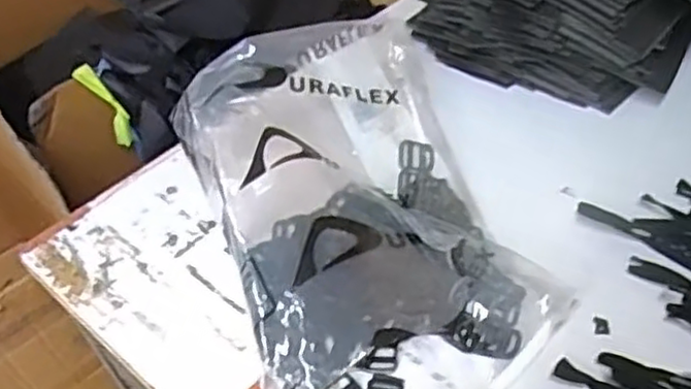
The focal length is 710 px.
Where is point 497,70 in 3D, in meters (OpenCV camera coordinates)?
(0.156, -0.126, 0.726)

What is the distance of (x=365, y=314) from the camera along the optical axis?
0.555m

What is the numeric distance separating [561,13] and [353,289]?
327 mm

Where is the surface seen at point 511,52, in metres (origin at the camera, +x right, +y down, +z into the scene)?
(0.165, -0.141, 0.706)

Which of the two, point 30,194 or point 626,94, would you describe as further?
point 30,194

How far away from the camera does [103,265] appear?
632mm

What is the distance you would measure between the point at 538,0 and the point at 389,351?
1.170 feet

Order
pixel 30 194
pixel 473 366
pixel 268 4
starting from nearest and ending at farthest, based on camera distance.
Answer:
pixel 473 366 < pixel 268 4 < pixel 30 194

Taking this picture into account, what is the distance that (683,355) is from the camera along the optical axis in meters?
0.508

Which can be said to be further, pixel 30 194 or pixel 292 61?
pixel 30 194

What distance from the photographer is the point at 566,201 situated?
0.624m

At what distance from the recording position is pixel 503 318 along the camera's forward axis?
0.548 metres

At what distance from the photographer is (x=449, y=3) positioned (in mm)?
739

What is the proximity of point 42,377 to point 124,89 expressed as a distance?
39.8 centimetres

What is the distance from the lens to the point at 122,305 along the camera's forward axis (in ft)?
1.971

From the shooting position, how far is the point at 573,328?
0.536m

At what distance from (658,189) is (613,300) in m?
0.137

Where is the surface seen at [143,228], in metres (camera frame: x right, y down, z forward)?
(-0.180, 0.031, 0.657)

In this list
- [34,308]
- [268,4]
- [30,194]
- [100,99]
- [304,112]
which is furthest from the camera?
[30,194]

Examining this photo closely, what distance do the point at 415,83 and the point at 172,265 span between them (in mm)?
265

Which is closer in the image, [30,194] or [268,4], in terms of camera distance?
[268,4]

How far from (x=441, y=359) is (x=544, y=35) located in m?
0.333

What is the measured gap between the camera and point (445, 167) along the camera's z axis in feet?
2.090
